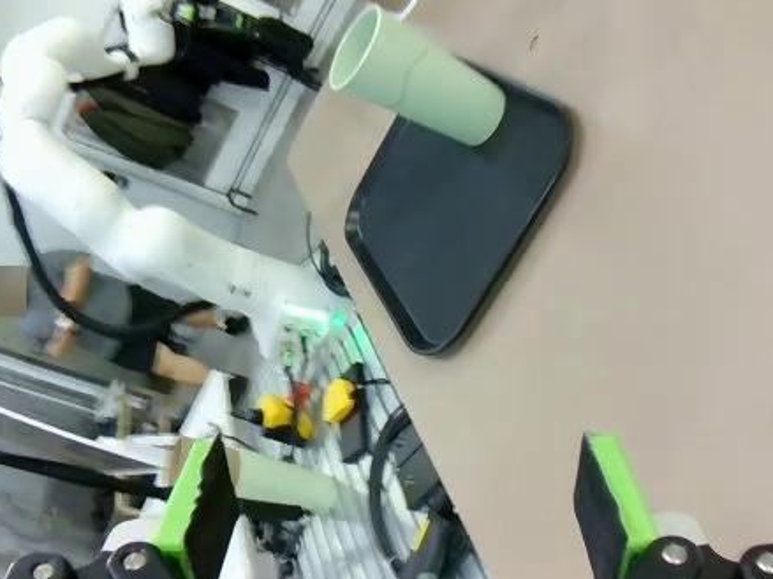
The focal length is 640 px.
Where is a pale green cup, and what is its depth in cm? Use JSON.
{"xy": [388, 64], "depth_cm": 53.7}
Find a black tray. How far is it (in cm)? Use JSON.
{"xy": [442, 213], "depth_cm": 64.6}
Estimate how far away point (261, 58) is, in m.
4.01
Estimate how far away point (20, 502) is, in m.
3.05
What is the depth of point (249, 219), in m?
4.48
